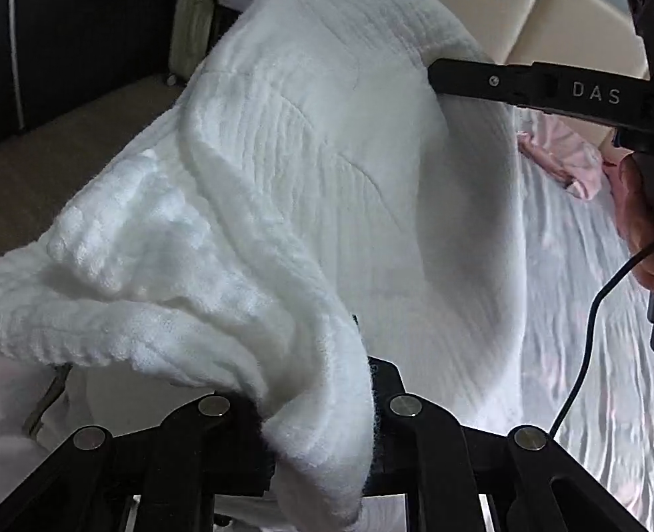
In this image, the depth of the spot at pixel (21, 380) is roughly 30 cm.
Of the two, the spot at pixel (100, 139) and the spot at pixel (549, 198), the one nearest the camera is the spot at pixel (549, 198).
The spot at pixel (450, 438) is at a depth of 7 cm.
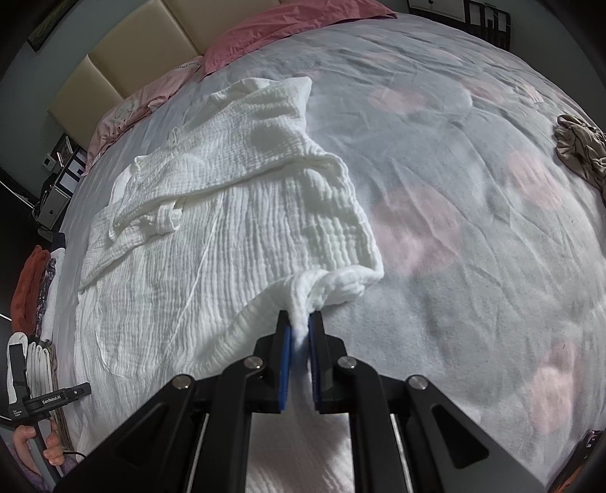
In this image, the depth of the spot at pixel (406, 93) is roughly 22 cm.
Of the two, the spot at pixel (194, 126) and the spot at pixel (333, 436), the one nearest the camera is the spot at pixel (333, 436).
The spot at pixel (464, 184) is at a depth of 15 cm.
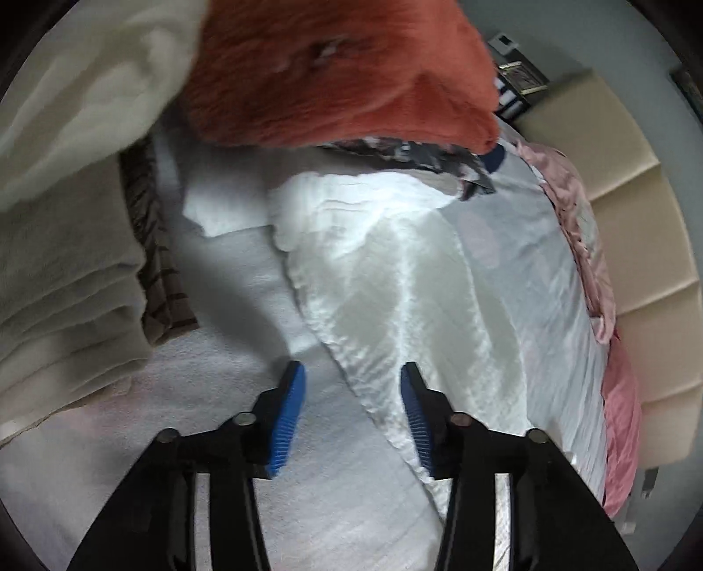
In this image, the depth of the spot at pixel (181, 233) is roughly 11 cm.
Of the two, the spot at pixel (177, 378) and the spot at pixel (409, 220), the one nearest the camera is the spot at pixel (177, 378).
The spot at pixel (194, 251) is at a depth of 11 cm.
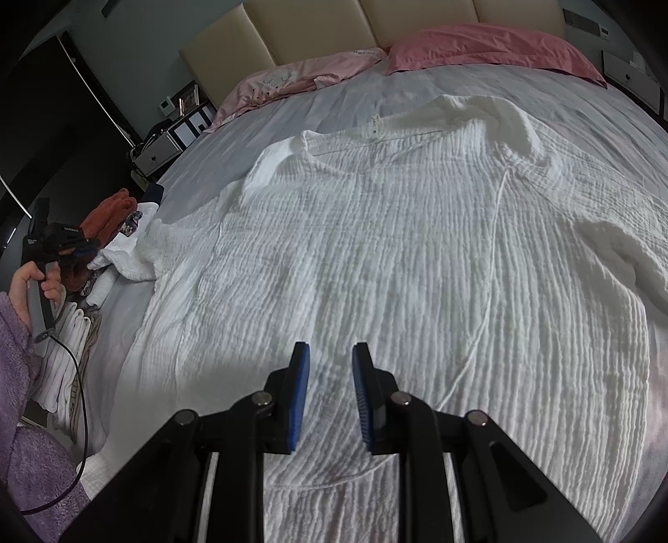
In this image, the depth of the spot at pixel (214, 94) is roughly 101 cm.
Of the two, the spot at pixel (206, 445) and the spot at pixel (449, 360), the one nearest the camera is the spot at pixel (206, 445).
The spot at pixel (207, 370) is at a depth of 18 cm.
